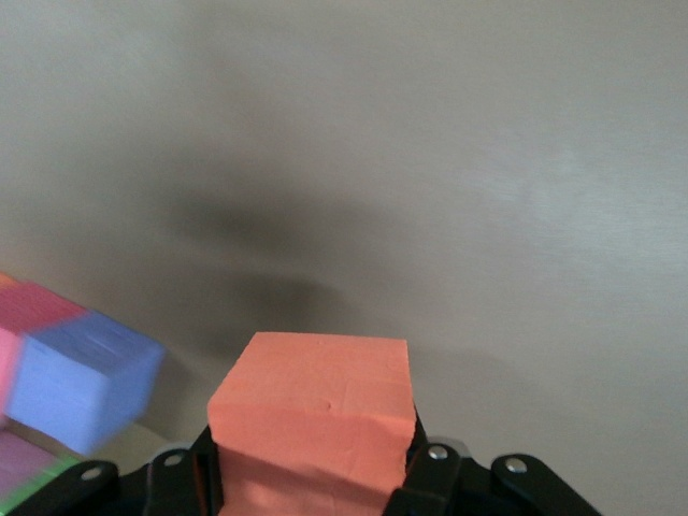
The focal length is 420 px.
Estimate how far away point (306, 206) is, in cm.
27.4
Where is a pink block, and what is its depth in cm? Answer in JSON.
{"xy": [29, 309], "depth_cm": 28.6}
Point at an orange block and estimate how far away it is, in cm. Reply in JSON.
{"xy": [312, 414], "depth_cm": 12.2}
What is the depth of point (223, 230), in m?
0.285
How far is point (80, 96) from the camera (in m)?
0.293
